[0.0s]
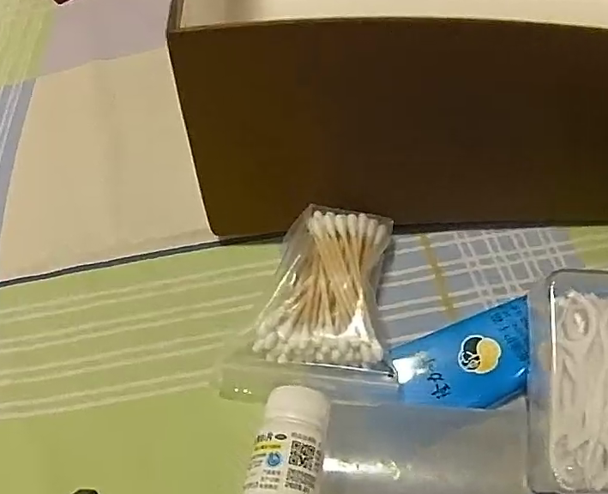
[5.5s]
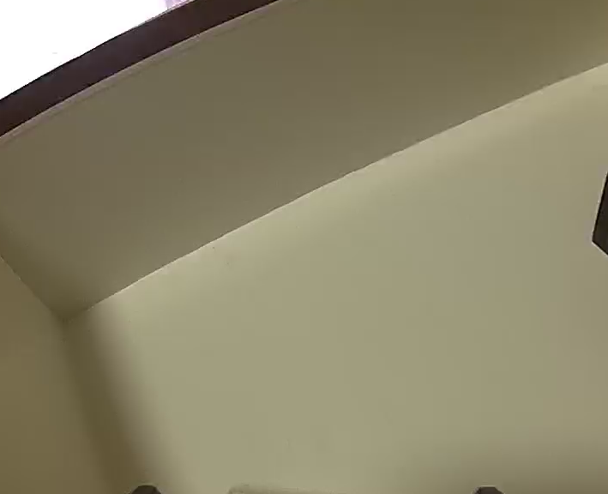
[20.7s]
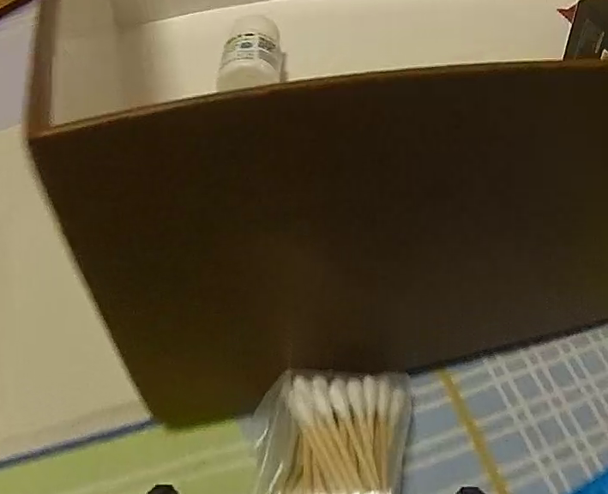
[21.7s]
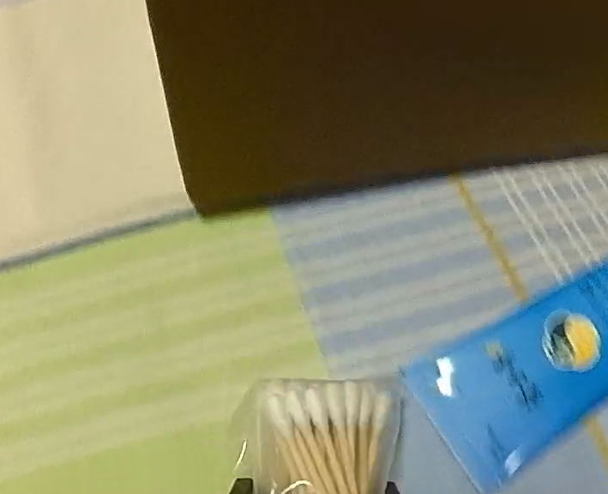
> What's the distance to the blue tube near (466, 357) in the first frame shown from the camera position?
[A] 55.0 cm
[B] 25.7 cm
B
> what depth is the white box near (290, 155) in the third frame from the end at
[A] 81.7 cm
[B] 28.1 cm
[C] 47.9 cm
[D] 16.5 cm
B
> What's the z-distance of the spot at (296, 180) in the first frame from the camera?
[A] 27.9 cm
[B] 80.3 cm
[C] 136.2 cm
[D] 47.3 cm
A
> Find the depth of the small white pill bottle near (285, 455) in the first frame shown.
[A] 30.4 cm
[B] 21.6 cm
B
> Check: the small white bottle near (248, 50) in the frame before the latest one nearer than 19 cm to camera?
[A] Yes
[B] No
B
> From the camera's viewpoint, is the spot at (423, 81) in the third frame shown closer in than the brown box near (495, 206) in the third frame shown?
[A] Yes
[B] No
A
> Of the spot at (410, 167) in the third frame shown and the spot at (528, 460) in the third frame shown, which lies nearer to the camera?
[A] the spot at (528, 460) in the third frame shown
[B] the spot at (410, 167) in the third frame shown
B
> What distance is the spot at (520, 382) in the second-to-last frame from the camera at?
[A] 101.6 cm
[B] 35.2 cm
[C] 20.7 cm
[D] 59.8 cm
C
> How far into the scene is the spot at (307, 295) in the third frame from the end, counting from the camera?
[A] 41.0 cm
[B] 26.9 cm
B
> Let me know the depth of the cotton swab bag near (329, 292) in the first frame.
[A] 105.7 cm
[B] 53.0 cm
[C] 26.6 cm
C
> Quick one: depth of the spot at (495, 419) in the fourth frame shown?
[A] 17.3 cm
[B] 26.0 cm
A
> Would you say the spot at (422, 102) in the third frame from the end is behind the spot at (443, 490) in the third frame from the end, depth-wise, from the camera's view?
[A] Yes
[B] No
A
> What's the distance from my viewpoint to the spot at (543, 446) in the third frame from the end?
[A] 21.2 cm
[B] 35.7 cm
A
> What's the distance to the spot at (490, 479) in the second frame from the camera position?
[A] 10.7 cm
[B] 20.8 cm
B
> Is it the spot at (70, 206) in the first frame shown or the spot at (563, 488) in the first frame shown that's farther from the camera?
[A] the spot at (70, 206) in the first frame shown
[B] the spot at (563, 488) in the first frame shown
A
